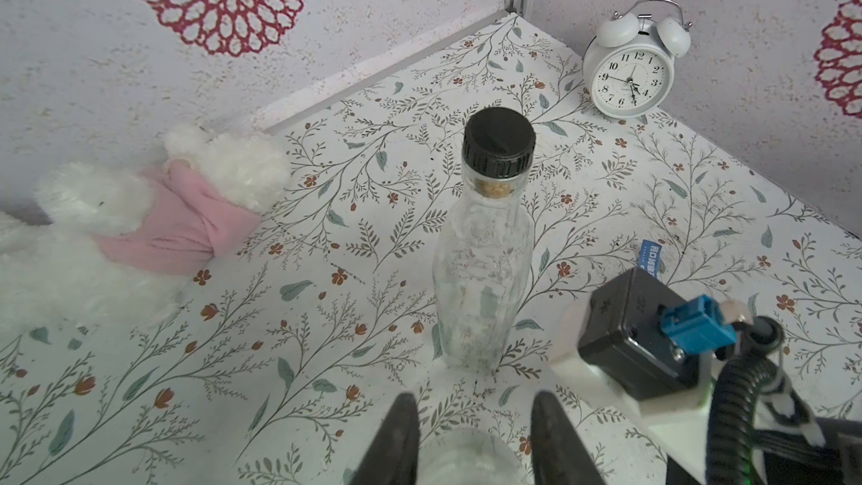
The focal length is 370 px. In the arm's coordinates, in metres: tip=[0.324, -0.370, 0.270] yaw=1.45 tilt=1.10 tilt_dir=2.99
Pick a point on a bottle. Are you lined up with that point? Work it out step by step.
Bottle: pixel (482, 258)
Spot straight below the gripper: (465, 463)
Offset right in the image ≈ 0.005 m
Offset up in the image ≈ 0.076 m
Image right, in the arm's axes = (cos(yaw), sin(yaw)) = (cos(1.45), sin(1.45)) = (0.121, 0.993)
Image up, in the arm's axes = (-sin(yaw), cos(yaw)) = (-0.993, 0.121)
Move = offset right × image right + offset up × image up = 0.005 × (0.121, 0.993) + 0.076 × (-0.993, 0.121) = (-0.075, 0.014) m
New position = tip + move = (0.324, -0.370) + (-0.075, 0.014) = (0.249, -0.356) m
Length of the move = √((-0.075)² + 0.014²) = 0.076 m
Lined up (within 0.02 m)? 0.076 ≥ 0.02, so no
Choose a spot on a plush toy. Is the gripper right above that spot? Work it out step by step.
Plush toy: pixel (136, 230)
Spot straight below the gripper: (465, 463)
Offset right in the image ≈ -0.258 m
Offset up in the image ≈ 0.137 m
Image right, in the arm's axes = (cos(yaw), sin(yaw)) = (cos(1.45), sin(1.45)) = (0.121, 0.993)
Image up, in the arm's axes = (-sin(yaw), cos(yaw)) = (-0.993, 0.121)
Move = offset right × image right + offset up × image up = -0.258 × (0.121, 0.993) + 0.137 × (-0.993, 0.121) = (-0.167, -0.240) m
New position = tip + move = (0.324, -0.370) + (-0.167, -0.240) = (0.157, -0.610) m
Length of the move = √((-0.167)² + (-0.240)²) = 0.292 m
Lined up (within 0.02 m)? 0.292 ≥ 0.02, so no
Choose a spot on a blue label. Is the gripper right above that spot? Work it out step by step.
Blue label: pixel (652, 249)
Spot straight below the gripper: (465, 463)
Offset right in the image ≈ 0.207 m
Offset up in the image ≈ 0.187 m
Image right, in the arm's axes = (cos(yaw), sin(yaw)) = (cos(1.45), sin(1.45)) = (0.121, 0.993)
Image up, in the arm's axes = (-sin(yaw), cos(yaw)) = (-0.993, 0.121)
Move = offset right × image right + offset up × image up = 0.207 × (0.121, 0.993) + 0.187 × (-0.993, 0.121) = (-0.161, 0.228) m
New position = tip + move = (0.324, -0.370) + (-0.161, 0.228) = (0.163, -0.142) m
Length of the move = √((-0.161)² + 0.228²) = 0.279 m
Lined up (within 0.02 m)? 0.279 ≥ 0.02, so no
